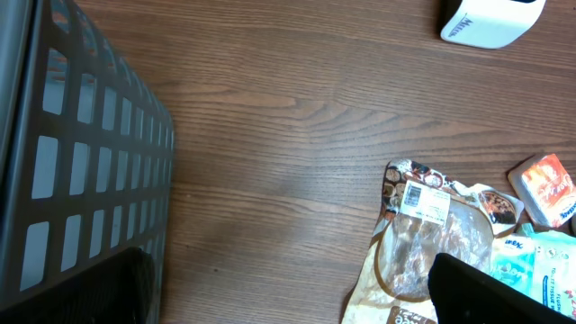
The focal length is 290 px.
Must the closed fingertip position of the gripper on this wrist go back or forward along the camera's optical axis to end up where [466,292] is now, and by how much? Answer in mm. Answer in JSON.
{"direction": "back", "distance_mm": 19}

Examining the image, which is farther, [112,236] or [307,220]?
[307,220]

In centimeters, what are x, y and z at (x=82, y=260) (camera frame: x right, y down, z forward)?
(-10.3, 4.9, 14.4)

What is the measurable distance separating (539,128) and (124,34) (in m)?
0.544

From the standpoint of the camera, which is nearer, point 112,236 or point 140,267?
point 140,267

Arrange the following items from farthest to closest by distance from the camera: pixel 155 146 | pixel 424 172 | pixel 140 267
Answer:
pixel 424 172, pixel 155 146, pixel 140 267

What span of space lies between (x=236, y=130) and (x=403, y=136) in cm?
21.0

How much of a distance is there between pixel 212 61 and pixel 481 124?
1.152ft

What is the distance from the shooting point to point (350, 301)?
1.132ft

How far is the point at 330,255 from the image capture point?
35.6cm

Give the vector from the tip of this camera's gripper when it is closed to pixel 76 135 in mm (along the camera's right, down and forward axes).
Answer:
(-97, -46, 37)

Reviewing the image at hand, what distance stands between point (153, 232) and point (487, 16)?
0.420 m

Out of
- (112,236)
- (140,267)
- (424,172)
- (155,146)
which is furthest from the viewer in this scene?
(424,172)

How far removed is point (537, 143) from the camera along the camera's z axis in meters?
0.375

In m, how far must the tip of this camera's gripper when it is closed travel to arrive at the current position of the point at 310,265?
0.276

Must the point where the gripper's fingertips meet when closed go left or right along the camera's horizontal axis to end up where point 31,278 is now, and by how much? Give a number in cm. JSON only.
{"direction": "left", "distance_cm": 9.7}

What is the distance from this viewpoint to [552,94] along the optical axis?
379 mm

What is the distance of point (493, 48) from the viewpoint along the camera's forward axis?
372 mm

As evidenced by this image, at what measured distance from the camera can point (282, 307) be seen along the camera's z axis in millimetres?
351

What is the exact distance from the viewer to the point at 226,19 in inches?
14.50

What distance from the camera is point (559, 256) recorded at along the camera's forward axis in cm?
34.5

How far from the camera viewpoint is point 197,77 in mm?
362

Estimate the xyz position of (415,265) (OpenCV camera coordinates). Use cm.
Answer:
(14.0, 11.4, 32.5)

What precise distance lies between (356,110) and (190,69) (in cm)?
21.4

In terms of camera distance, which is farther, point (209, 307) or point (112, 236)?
point (209, 307)

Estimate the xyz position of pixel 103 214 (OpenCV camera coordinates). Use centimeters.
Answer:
(-10.7, 3.0, 16.6)

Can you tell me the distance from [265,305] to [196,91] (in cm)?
27.5
